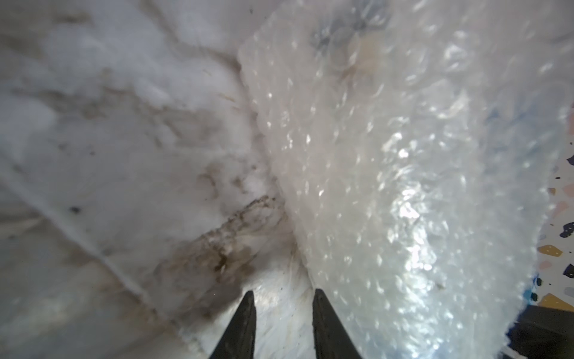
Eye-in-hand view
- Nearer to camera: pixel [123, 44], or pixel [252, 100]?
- Pixel [123, 44]
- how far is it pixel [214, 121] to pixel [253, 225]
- 48 millimetres
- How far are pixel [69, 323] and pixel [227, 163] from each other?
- 74 millimetres
